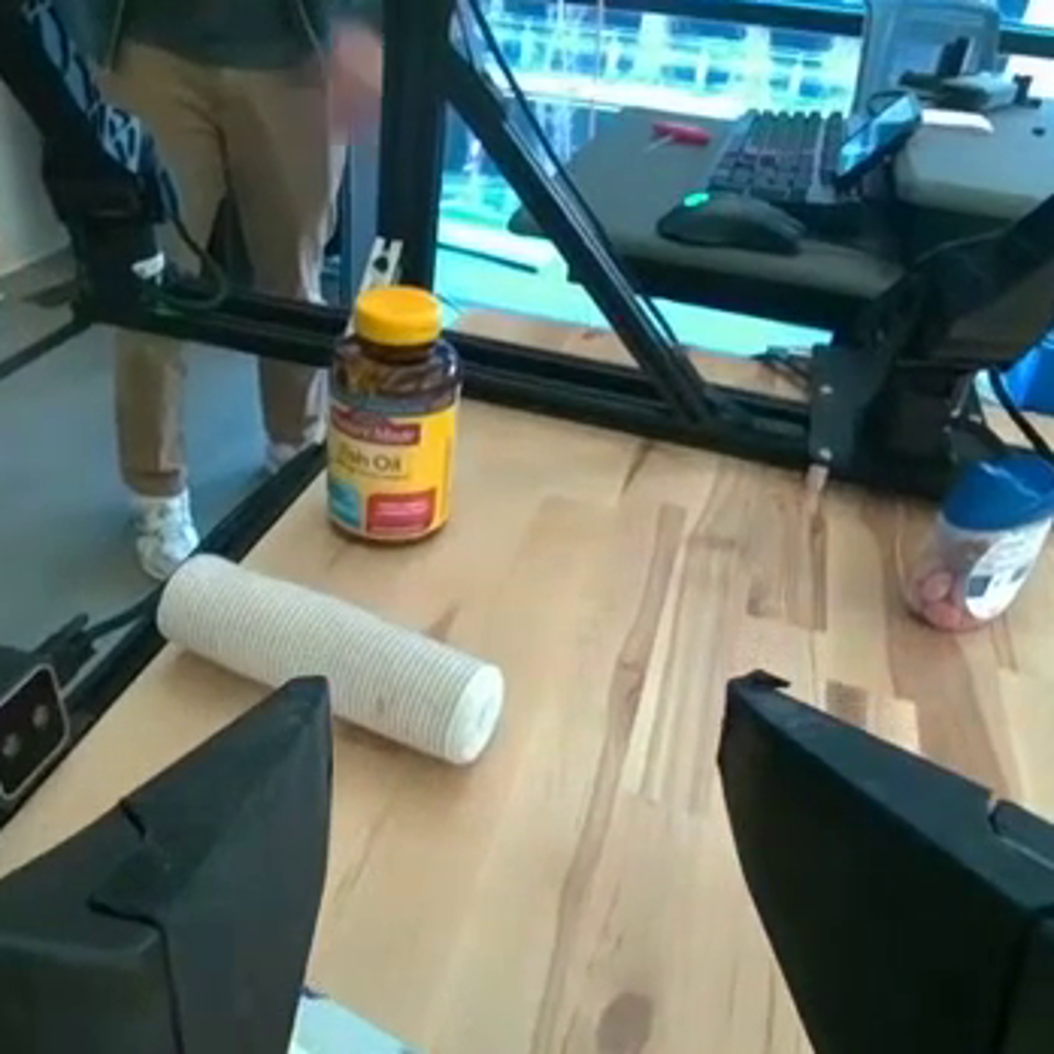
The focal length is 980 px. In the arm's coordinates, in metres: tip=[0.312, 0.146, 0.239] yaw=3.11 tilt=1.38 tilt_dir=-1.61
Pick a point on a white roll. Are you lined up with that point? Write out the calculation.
White roll: at (271, 631)
Going straight down, the gripper lands: below the picture
Offset right in the picture ≈ -0.083 m
Offset up in the picture ≈ 0.275 m
Picture right, in the arm's axes = (cos(yaw), sin(yaw)) = (cos(3.11), sin(3.11)) = (-1.000, 0.032)
Picture up, in the arm's axes = (-sin(yaw), cos(yaw)) = (-0.032, -1.000)
Move = offset right · picture right + offset up · picture up = -0.083 · (-1.000, 0.032) + 0.275 · (-0.032, -1.000) = (0.074, -0.278) m
Goal = tip + move = (0.312, 0.146) + (0.074, -0.278) = (0.386, -0.132) m
Distance to move = √(0.074² + (-0.278)²) = 0.288 m
Lined up (within 0.02 m)? 0.288 ≥ 0.02, so no
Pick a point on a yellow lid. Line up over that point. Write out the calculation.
Yellow lid: at (401, 316)
Going straight down, the gripper lands: below the picture
Offset right in the picture ≈ -0.032 m
Offset up in the picture ≈ 0.416 m
Picture right, in the arm's axes = (cos(yaw), sin(yaw)) = (cos(3.11), sin(3.11)) = (-1.000, 0.032)
Picture up, in the arm's axes = (-sin(yaw), cos(yaw)) = (-0.032, -1.000)
Move = offset right · picture right + offset up · picture up = -0.032 · (-1.000, 0.032) + 0.416 · (-0.032, -1.000) = (0.019, -0.417) m
Goal = tip + move = (0.312, 0.146) + (0.019, -0.417) = (0.331, -0.271) m
Distance to move = √(0.019² + (-0.417)²) = 0.417 m
Lined up before moving (within 0.02 m)? 0.417 ≥ 0.02, so no
